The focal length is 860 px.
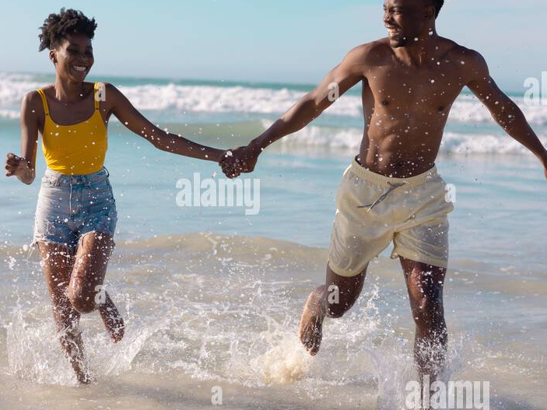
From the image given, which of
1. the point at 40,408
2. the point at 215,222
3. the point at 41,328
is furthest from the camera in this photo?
the point at 215,222

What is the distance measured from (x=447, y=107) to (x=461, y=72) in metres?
0.20

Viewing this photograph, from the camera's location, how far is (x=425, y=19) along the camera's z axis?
15.2ft

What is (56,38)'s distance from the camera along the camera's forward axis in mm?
4964

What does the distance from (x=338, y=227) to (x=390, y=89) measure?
0.82 meters

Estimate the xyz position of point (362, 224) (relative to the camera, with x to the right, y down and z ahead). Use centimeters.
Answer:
(49, 11, 478)

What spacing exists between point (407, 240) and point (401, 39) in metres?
1.08

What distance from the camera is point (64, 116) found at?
4923mm

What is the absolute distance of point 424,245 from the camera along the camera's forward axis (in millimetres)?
4667

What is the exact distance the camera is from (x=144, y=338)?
555 cm

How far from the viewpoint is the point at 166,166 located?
14.8 m

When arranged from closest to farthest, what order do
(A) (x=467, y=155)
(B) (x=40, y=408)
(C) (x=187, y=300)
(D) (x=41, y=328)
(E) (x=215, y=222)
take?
(B) (x=40, y=408)
(D) (x=41, y=328)
(C) (x=187, y=300)
(E) (x=215, y=222)
(A) (x=467, y=155)

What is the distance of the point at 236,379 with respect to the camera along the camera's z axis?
5225 millimetres

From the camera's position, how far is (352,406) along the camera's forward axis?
4.81 meters

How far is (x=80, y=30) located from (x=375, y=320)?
3.06 metres

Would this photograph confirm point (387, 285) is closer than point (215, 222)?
Yes

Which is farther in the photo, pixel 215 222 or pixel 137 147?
pixel 137 147

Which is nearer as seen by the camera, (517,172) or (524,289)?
(524,289)

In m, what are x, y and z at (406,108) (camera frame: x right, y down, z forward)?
(0.71, -0.51, 4.67)

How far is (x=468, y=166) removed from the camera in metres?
17.0

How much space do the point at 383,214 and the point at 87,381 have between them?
199 cm

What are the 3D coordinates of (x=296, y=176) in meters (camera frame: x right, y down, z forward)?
(0.37, -0.48, 14.50)

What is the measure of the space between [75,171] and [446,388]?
7.93ft
